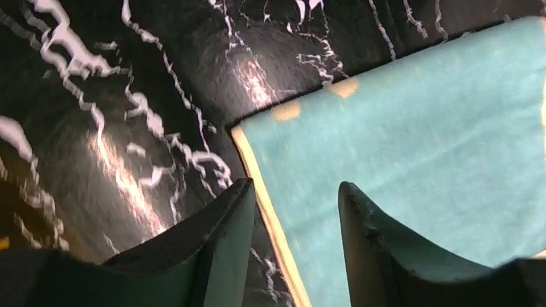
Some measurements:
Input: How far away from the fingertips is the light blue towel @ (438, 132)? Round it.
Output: 18 centimeters
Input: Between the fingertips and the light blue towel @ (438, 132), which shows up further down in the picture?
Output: the fingertips
